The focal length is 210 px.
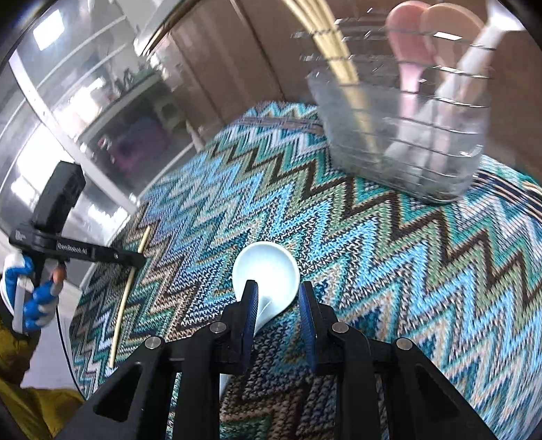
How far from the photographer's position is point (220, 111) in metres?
0.513

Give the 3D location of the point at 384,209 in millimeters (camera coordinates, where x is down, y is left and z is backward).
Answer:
(-9, -90, -153)

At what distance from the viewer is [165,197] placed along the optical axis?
0.277m

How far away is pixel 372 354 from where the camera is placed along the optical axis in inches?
2.32

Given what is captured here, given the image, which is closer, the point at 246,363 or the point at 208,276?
the point at 246,363

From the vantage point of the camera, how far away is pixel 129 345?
16.4cm

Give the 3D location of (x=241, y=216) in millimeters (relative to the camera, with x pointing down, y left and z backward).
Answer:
(-3, 28, -205)

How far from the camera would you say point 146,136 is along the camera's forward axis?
83.2cm

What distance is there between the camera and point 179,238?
0.223 metres

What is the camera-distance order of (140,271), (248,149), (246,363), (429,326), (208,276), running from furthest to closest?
(248,149) → (140,271) → (208,276) → (429,326) → (246,363)

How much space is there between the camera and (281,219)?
0.607 feet

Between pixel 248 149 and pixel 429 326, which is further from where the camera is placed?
pixel 248 149

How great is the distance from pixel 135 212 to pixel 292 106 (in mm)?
299

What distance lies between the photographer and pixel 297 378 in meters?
0.107

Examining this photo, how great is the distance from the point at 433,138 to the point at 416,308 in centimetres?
10.9

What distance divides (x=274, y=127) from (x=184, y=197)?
15.7 cm

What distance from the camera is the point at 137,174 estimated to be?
859 mm

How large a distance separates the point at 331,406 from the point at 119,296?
0.262m

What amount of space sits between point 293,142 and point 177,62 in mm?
465

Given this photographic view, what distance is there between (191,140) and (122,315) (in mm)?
994

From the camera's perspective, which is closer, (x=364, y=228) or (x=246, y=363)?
(x=246, y=363)

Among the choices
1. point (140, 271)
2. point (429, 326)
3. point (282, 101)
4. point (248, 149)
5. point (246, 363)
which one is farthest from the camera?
point (282, 101)

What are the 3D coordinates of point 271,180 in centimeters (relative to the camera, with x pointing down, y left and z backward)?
(-4.1, 0.0, -22.0)
